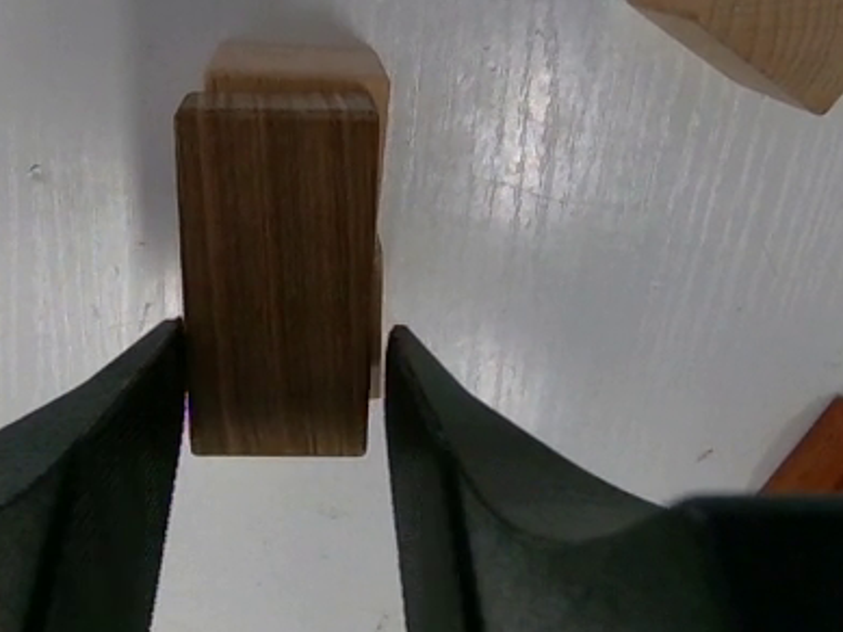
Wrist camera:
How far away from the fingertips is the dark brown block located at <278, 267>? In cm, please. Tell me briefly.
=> Around 2.2 cm to the dark brown block located at <278, 267>.
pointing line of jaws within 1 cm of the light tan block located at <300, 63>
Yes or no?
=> No
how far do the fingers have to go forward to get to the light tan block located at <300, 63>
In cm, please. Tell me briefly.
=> 3.2 cm forward.
